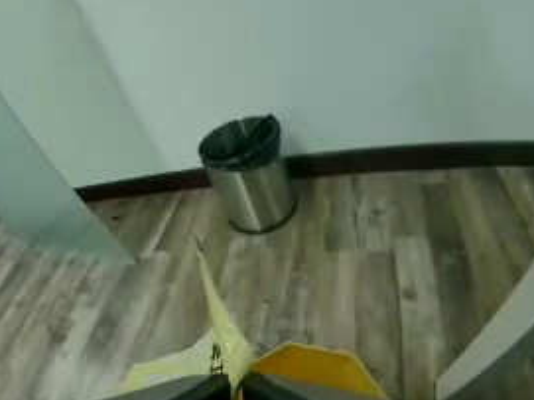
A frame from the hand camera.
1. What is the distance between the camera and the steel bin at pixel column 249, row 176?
80.0 centimeters
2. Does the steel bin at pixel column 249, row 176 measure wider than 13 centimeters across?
Yes
